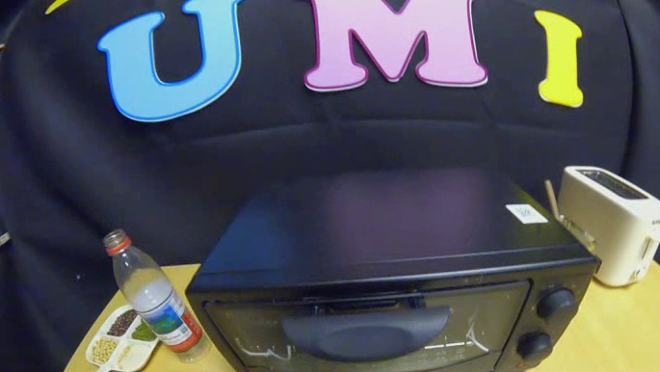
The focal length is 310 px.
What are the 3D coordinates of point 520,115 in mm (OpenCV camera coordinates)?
(425, -215, 606)

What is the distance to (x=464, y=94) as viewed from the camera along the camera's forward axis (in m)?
0.60

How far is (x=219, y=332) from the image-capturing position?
0.20m

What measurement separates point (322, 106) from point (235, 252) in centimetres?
45.2

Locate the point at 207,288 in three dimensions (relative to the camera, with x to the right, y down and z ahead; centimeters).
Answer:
(-8.7, 7.6, 19.2)

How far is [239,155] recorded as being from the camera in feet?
2.12

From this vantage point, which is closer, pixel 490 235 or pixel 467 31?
pixel 490 235

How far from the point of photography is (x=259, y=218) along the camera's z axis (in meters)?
0.30

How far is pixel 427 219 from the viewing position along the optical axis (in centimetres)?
24.9

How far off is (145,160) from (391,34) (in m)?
0.61

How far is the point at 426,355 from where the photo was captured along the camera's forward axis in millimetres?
204

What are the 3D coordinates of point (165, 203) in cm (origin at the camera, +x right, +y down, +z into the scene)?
(-40.3, 2.8, 68.3)

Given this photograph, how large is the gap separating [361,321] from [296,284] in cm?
5.1

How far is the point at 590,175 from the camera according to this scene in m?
0.43

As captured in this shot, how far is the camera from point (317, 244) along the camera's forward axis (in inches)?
9.14

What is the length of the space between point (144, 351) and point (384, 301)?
36.6 centimetres

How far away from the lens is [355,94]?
604mm

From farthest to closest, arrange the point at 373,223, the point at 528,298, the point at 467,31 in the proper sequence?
the point at 467,31 → the point at 373,223 → the point at 528,298

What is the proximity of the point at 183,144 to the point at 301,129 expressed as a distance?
262mm

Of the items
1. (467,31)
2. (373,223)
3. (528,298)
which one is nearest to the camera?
(528,298)

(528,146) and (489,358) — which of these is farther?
(528,146)

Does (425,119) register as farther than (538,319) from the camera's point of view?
Yes

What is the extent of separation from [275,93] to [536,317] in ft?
1.96
